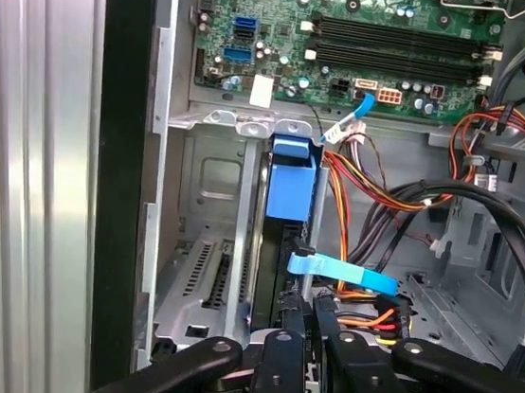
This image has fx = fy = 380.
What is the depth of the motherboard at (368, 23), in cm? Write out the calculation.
Real size ≈ 25.3 cm
Opposite edges: (199, 3), (499, 39)
Size in pixels = √((499 - 199)² + (39 - 3)²) = 302 px
Distance = focal length · real size / size in pixels = 380 · 25.3 / 302 = 31.8 cm
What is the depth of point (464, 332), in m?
0.277
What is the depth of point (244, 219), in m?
0.193
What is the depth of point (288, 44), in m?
0.311
